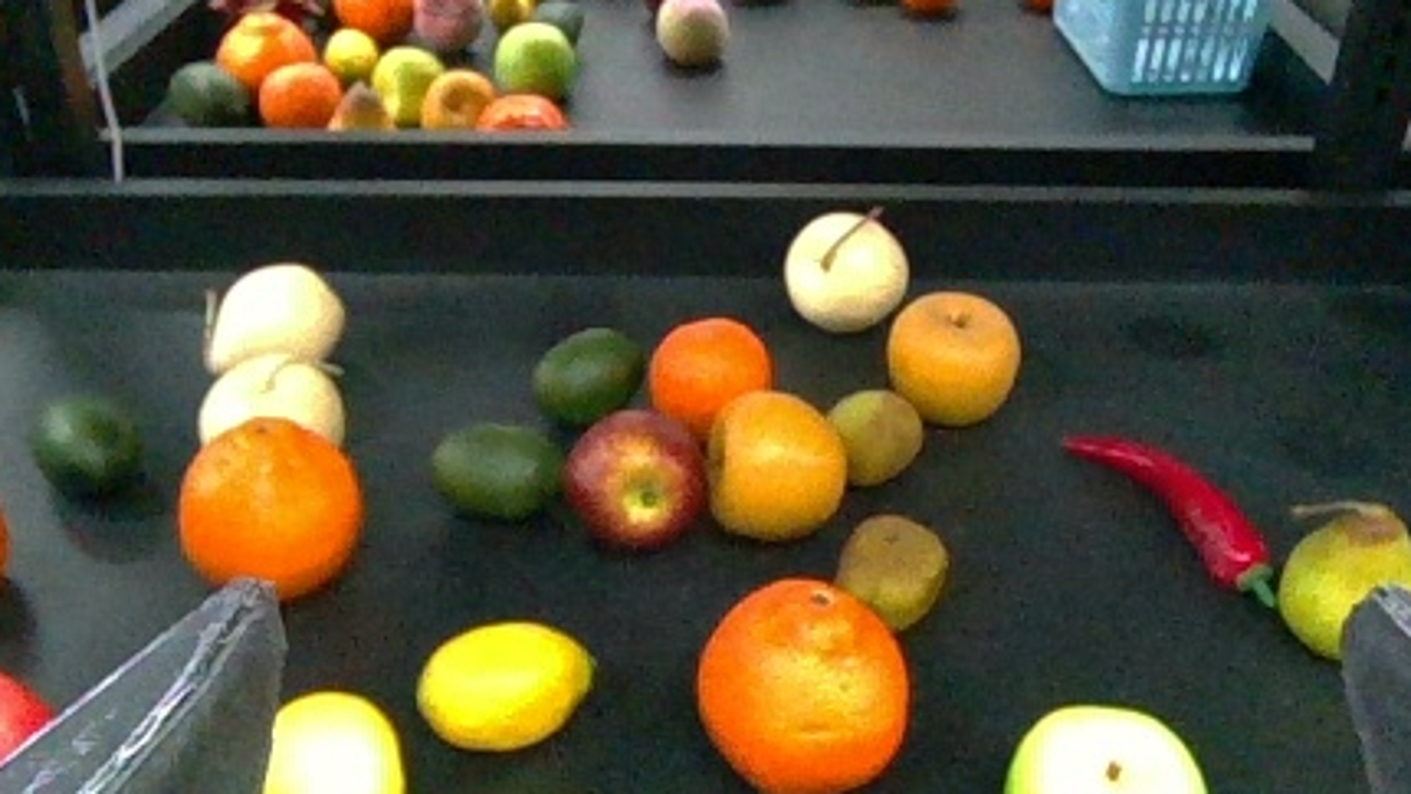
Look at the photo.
Tell me how wide the lemon is. Give it in mm. Reply in plain English. Answer: About 84 millimetres.
depth from camera for the lemon
Give it in mm. Reply in plain English. Answer: 618 millimetres from the camera.
